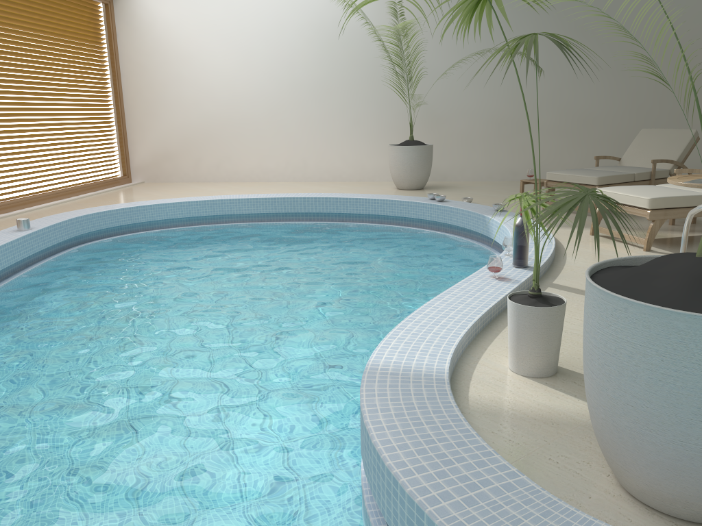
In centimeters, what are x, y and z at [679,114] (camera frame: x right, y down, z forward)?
(498, -226, 923)

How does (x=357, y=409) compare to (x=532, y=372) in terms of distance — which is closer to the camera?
(x=532, y=372)

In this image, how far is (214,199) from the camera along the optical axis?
25.4 feet

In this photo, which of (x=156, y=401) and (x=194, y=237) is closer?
(x=156, y=401)

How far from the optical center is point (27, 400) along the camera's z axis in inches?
121

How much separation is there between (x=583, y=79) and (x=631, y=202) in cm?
503

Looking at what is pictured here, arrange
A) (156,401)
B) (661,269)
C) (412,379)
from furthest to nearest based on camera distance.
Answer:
1. (156,401)
2. (412,379)
3. (661,269)

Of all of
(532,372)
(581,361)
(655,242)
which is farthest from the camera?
(655,242)

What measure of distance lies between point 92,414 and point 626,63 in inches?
356

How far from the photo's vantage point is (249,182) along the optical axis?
33.7 feet

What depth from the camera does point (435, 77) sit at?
9533 mm

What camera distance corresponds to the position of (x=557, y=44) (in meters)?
2.14

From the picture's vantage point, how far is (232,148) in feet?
33.5

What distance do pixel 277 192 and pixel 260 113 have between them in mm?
1809

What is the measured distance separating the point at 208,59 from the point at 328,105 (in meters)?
2.09

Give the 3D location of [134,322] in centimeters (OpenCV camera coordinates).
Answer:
(-149, 41, 418)

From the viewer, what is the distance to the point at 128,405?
9.80ft

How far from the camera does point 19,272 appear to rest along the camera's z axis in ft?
18.2

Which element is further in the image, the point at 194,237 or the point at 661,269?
the point at 194,237

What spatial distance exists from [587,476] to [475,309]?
1.43 meters

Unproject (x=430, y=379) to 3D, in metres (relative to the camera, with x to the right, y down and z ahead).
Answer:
(0.32, 0.47, 2.44)

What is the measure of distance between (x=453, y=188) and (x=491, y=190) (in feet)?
1.93

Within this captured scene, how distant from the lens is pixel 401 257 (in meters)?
5.93
